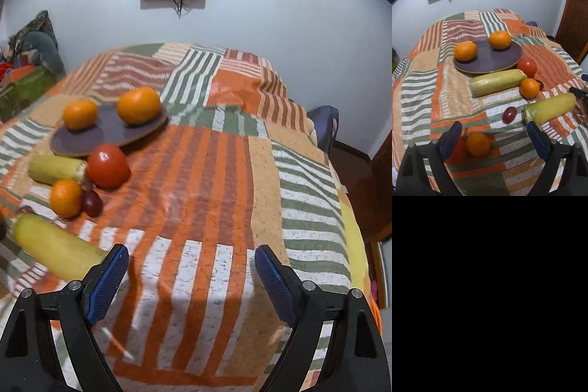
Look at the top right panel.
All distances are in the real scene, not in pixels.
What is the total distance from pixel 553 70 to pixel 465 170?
29.4 centimetres

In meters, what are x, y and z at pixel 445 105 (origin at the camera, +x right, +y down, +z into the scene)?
(-0.090, 0.014, 0.172)

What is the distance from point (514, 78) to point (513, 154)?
0.129 m

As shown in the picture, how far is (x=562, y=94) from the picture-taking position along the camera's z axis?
0.424 ft

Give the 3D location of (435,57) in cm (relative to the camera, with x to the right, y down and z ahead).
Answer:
(-19.5, -14.2, 26.6)

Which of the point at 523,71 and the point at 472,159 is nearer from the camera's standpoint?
the point at 472,159

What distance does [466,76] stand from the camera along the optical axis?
0.202 metres

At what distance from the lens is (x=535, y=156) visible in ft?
0.333

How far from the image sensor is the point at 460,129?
0.103m

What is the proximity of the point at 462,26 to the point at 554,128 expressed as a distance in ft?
1.560

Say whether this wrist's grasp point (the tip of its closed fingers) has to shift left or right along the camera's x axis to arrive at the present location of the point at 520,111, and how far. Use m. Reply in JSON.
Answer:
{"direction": "right", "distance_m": 0.045}

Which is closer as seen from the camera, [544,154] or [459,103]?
[544,154]

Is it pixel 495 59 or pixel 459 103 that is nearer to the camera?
pixel 459 103

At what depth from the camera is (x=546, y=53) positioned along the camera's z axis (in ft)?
0.778

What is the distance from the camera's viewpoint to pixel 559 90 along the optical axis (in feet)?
0.520

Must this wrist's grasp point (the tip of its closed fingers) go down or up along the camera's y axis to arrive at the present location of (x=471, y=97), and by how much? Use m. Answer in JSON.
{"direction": "up", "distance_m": 0.035}

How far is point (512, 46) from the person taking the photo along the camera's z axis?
0.804ft

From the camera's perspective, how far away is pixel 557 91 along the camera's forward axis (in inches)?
6.24

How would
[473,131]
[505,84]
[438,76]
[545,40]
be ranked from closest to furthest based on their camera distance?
[473,131] < [505,84] < [438,76] < [545,40]

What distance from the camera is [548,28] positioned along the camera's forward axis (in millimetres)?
1259

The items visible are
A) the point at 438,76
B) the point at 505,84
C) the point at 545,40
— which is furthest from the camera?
the point at 545,40

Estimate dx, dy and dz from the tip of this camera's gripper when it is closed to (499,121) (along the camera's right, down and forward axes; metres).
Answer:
(0.009, 0.004, 0.015)

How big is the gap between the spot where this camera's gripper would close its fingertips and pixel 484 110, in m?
0.034

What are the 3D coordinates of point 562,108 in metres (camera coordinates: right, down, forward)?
(0.119, 0.017, 0.118)

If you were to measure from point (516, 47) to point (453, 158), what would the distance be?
0.991ft

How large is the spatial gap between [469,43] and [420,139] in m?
0.250

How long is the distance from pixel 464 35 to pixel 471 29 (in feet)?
0.214
